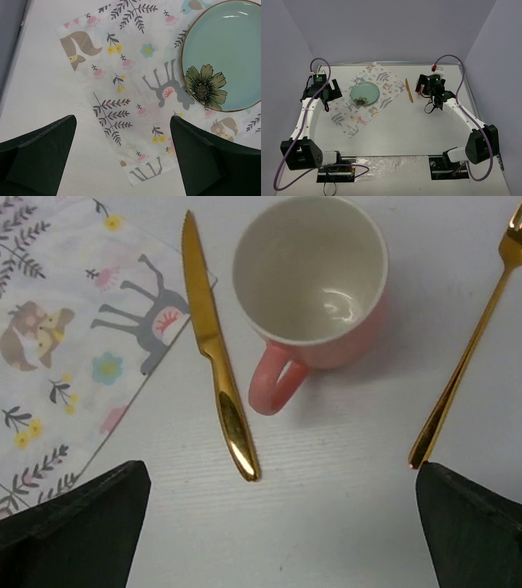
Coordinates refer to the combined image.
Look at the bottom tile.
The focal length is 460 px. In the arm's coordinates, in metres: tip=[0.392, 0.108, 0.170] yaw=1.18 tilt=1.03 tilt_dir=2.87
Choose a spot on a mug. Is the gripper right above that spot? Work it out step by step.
Mug: pixel (310, 270)
Spot straight below the gripper: (332, 476)
Error right in the picture ≈ -0.005 m
Error up in the picture ≈ 0.123 m
Picture right, in the arm's axes = (cos(yaw), sin(yaw)) = (cos(1.18), sin(1.18)) = (0.381, 0.925)
Picture up, in the arm's axes = (-sin(yaw), cos(yaw)) = (-0.925, 0.381)
Move = error right · picture right + error up · picture up = -0.005 · (0.381, 0.925) + 0.123 · (-0.925, 0.381) = (-0.116, 0.042) m
New position = tip + move = (0.392, 0.108) + (-0.116, 0.042) = (0.276, 0.150) m
Distance to move = √((-0.116)² + 0.042²) = 0.123 m
Lined up (within 0.02 m)? 0.123 ≥ 0.02, so no
